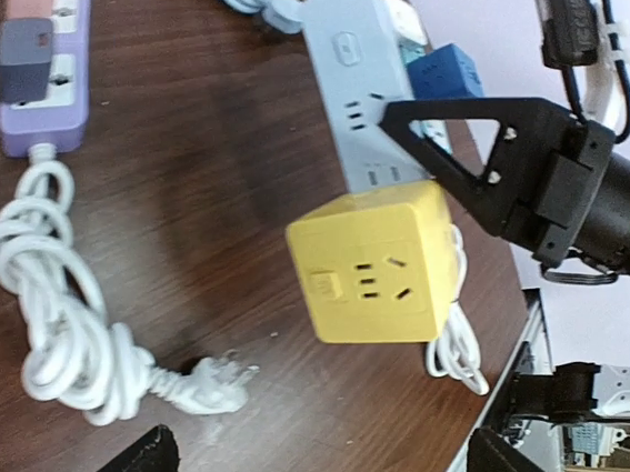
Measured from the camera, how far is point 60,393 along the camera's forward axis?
0.13 meters

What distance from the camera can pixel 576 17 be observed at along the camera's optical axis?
12.3 cm

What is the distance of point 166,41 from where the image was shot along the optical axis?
0.773ft

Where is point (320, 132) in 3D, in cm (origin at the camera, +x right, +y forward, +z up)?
(0.5, 31.8, 9.0)

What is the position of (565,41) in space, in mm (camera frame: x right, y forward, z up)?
(116, 132, 93)

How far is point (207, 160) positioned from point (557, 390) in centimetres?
50.8

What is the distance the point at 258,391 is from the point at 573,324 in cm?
64.7

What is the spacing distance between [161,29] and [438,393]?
42.8 cm

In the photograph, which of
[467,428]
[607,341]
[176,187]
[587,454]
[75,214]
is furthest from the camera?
[587,454]

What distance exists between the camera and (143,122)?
0.715 ft

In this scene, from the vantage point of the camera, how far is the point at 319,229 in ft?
0.49

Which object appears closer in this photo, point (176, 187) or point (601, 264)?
point (601, 264)

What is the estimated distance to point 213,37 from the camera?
0.26m

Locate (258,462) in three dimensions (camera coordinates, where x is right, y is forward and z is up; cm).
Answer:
(-4.0, 22.3, -15.5)

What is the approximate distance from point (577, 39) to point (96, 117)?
0.866 ft

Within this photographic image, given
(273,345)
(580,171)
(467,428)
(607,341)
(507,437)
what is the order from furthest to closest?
(607,341) > (507,437) > (467,428) > (273,345) > (580,171)

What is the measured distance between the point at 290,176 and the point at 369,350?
0.16 meters

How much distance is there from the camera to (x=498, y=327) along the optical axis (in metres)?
0.49

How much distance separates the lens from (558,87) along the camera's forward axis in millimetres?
453

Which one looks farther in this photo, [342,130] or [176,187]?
[176,187]

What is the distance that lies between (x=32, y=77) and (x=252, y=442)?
0.25m

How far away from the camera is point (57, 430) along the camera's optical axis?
0.493 feet

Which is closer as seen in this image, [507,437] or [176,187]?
[176,187]
